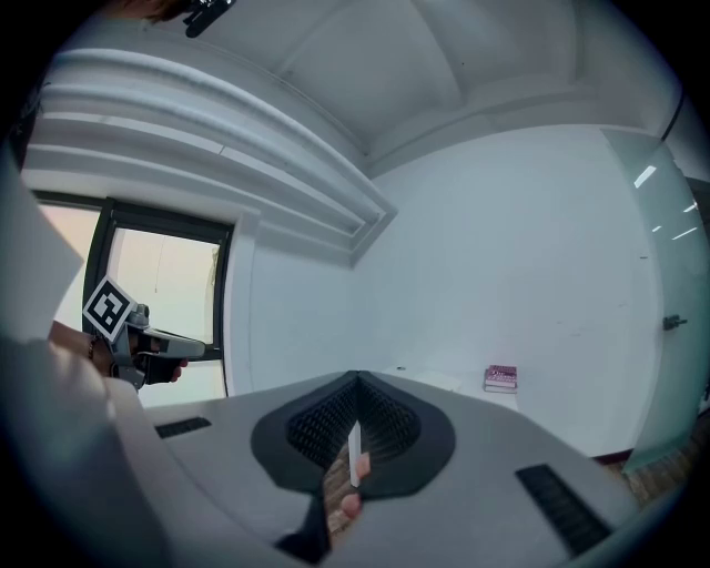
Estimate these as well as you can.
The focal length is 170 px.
Relative to the camera, the book seen at (499, 378) sits at a depth of 62.6 cm.
Taking depth into account, the book seen at (499, 378) and the spot at (493, 229) are 91.6 cm apart.
The spot at (442, 178) sits 115.7 cm from the camera.
